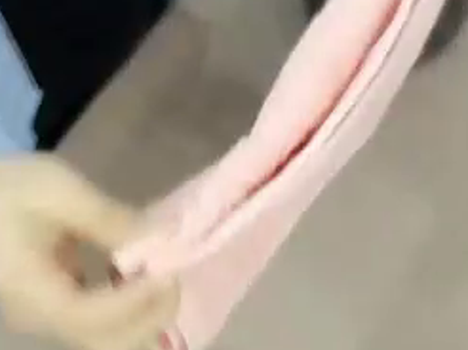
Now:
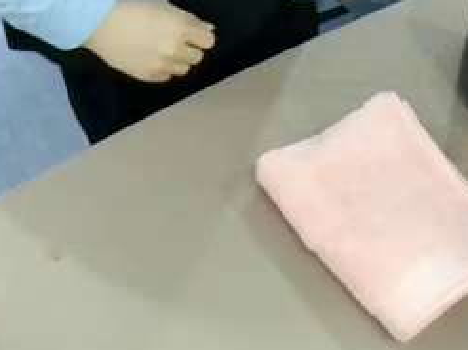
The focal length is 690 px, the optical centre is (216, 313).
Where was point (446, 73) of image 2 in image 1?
[292, 21]
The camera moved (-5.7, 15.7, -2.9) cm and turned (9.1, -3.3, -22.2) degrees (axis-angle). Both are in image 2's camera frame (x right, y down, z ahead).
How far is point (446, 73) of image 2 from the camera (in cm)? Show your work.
In image 1: (292, 21)
Lens distortion: too large to triangulate
Estimated depth ≈ 86.4 cm
